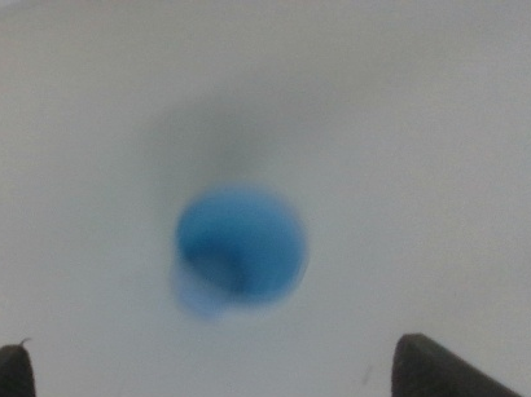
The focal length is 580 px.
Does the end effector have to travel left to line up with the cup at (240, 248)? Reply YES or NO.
NO
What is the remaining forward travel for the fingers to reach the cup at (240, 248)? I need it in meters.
0.252
